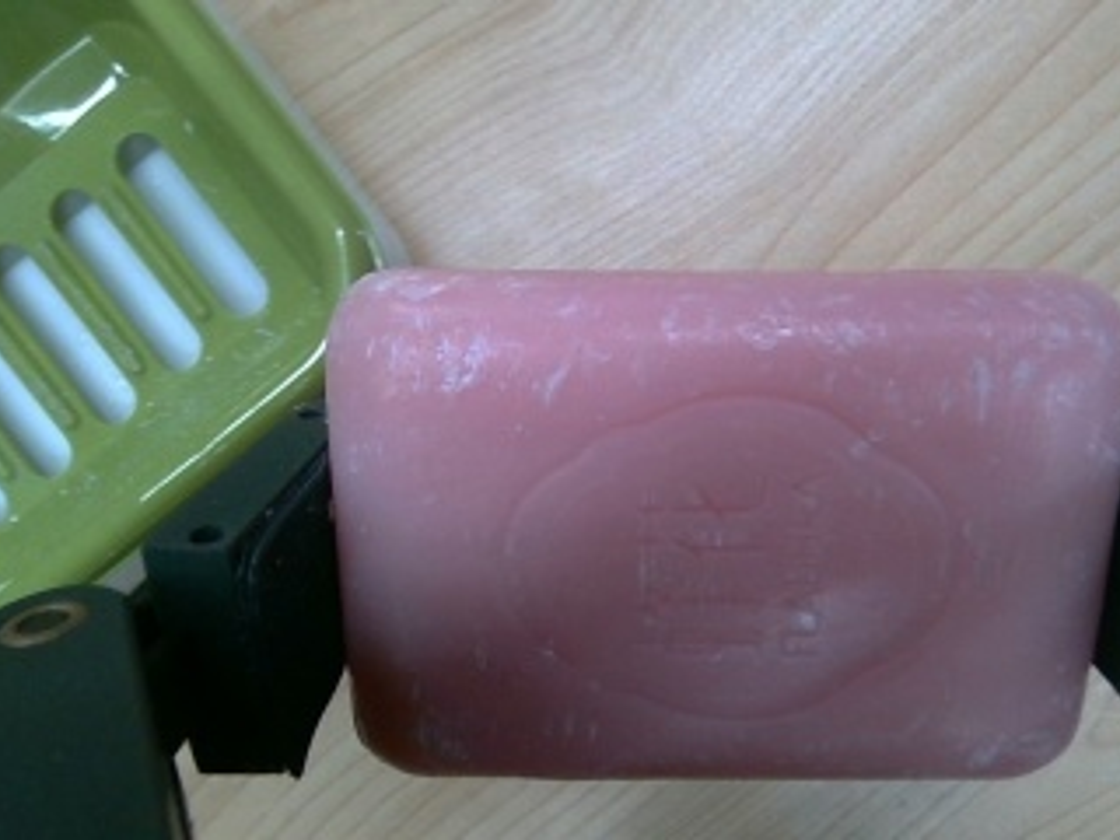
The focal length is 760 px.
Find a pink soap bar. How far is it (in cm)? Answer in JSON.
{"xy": [729, 526], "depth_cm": 6.9}
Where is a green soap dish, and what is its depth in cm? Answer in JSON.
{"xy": [75, 330], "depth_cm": 15.2}
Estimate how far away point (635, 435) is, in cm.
6.8
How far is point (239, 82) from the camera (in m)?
0.12
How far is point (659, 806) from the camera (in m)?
0.17
